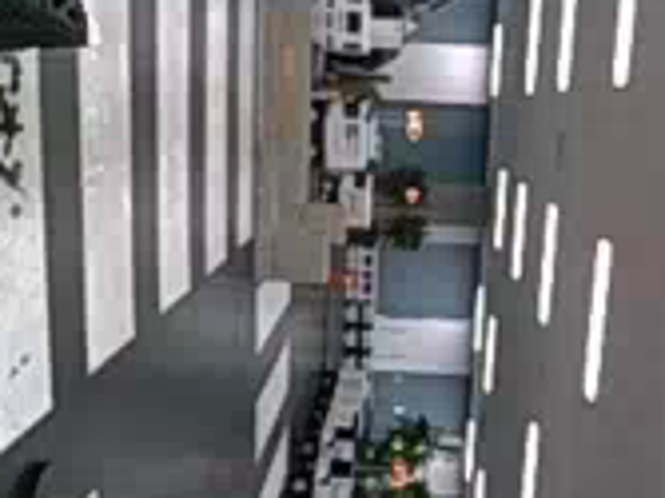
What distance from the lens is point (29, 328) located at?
8.963 ft

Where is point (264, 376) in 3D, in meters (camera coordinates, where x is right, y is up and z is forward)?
(-0.559, -1.095, 7.398)

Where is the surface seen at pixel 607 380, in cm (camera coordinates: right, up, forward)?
(198.4, -94.9, 603.6)

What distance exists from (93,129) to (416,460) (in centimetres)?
850.7

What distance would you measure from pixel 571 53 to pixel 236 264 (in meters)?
3.983

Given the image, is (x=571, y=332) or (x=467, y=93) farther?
(x=467, y=93)

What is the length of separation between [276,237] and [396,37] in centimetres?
387.3

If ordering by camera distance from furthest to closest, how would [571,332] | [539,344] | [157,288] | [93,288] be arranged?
[539,344], [571,332], [157,288], [93,288]

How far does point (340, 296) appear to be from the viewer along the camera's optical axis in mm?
12842

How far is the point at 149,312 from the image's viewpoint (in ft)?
13.108

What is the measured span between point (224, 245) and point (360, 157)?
13.059 ft

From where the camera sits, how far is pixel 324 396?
11.765 metres

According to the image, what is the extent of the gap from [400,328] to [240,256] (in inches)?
271.84

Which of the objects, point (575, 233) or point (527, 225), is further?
point (527, 225)

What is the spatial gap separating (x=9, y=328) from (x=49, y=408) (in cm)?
41.8

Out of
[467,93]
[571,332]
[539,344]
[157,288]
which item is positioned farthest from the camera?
[467,93]

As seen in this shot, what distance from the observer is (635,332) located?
5425mm

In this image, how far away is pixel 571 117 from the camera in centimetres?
784.1

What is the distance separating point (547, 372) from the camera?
8.055m

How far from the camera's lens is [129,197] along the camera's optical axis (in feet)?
11.924

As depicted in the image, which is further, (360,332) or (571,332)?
(360,332)

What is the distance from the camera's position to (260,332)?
7.139 metres

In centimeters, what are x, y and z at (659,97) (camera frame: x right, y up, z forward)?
(203.0, 93.9, 524.9)
